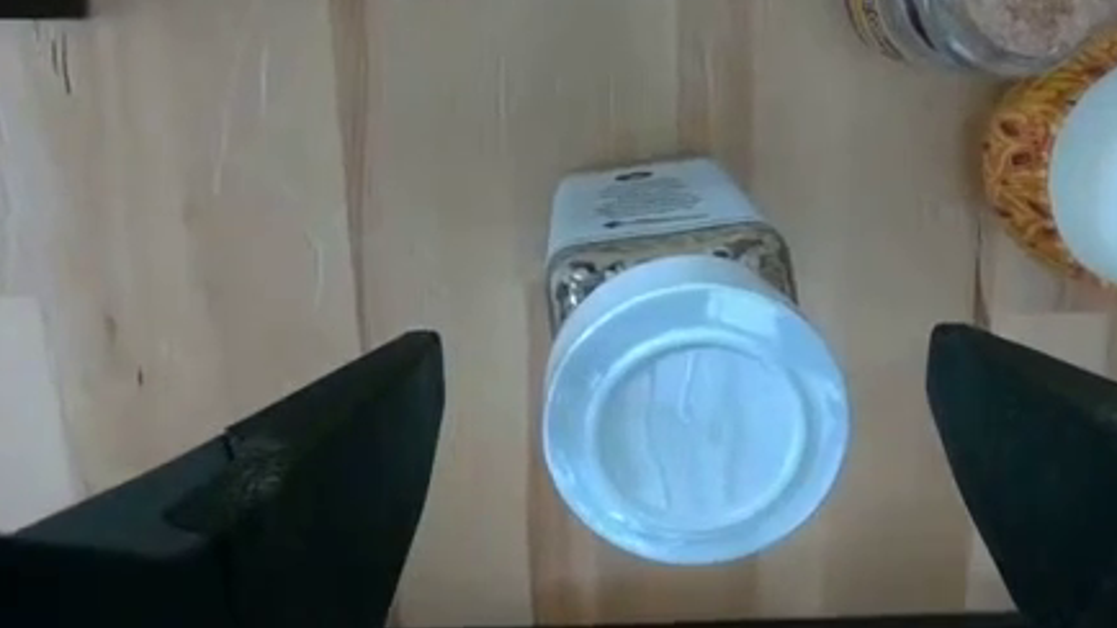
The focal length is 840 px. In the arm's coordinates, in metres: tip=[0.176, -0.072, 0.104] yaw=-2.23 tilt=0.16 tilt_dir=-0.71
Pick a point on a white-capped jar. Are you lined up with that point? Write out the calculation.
White-capped jar: pixel (691, 384)
Where the gripper would land: (675, 348)
Offset right in the image: about 0.001 m
Offset up in the image: about -0.005 m
Image right, in the arm's axes = (cos(yaw), sin(yaw)) = (cos(-2.23), sin(-2.23)) = (-0.612, -0.790)
Image up, in the arm's axes = (-sin(yaw), cos(yaw)) = (0.790, -0.612)
Move = offset right * image right + offset up * image up = 0.001 * (-0.612, -0.790) + (-0.005) * (0.790, -0.612) = (-0.005, 0.002) m
New position = tip + move = (0.176, -0.072) + (-0.005, 0.002) = (0.171, -0.070) m
Distance to move = sqrt((-0.005)^2 + 0.002^2) = 0.005 m
Lined up (within 0.02 m)? 0.005 < 0.02, so yes
